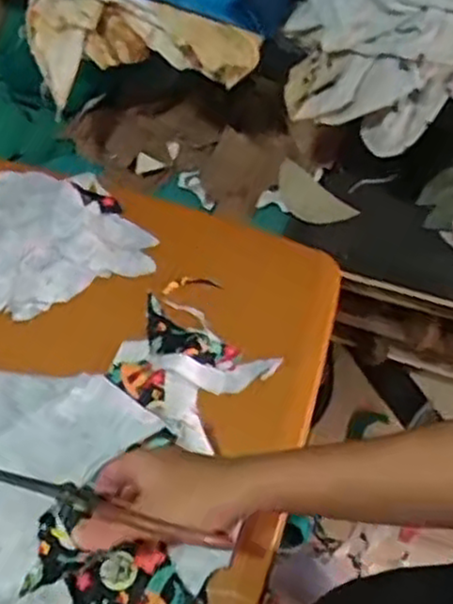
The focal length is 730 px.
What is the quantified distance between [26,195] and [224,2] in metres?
0.288

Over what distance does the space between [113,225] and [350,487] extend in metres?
0.403

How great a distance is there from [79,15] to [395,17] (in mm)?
299

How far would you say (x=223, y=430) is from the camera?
0.786 metres

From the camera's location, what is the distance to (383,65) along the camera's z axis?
2.075ft

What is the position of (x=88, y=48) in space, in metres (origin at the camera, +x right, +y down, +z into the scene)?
(-0.138, -0.254, 0.718)

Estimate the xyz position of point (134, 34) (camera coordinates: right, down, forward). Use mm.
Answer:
(-91, -266, 710)

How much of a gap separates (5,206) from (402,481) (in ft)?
1.686

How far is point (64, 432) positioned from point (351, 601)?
40.2 centimetres

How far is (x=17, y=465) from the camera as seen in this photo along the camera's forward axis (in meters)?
0.582

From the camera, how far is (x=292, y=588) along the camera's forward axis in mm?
1252

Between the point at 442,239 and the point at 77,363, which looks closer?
the point at 77,363

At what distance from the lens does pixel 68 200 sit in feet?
2.437

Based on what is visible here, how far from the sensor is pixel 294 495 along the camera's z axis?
0.453m

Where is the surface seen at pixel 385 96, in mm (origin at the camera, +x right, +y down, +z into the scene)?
(148, -191, 663)

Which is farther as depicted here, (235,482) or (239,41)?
(239,41)

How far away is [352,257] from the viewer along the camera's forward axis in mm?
858

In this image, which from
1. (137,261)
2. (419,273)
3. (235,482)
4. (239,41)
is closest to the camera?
(235,482)

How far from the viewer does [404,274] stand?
0.845 metres

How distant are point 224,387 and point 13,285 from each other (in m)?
0.225

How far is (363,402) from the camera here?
1367 millimetres

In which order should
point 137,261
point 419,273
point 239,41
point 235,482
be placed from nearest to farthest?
point 235,482
point 239,41
point 137,261
point 419,273
